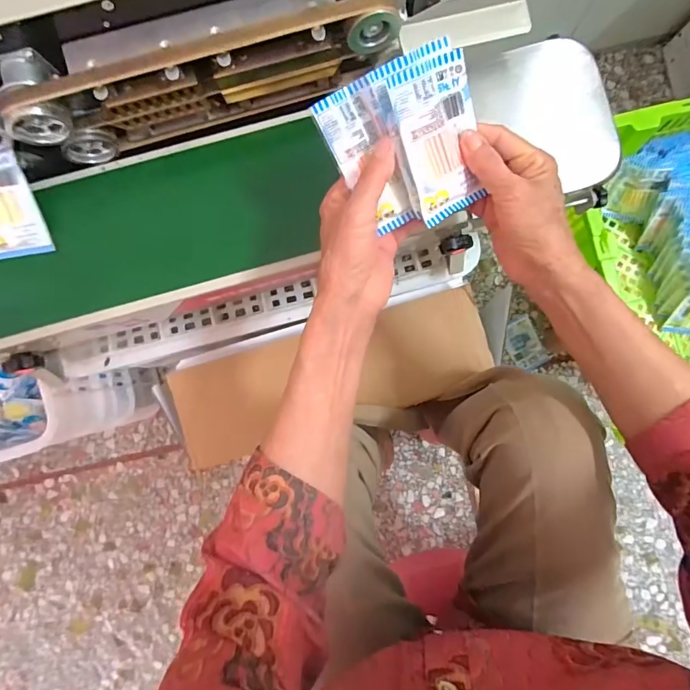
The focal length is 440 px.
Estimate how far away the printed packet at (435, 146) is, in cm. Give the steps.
Edge pixels: (418, 47), (455, 213)
Physical span ≈ 12.3 cm
Span in the image = √((455 - 418)² + (213 - 47)²) = 170 px
Distance from the camera = focal length · physical span / span in the image = 440 · 12.3 / 170 = 31.8 cm
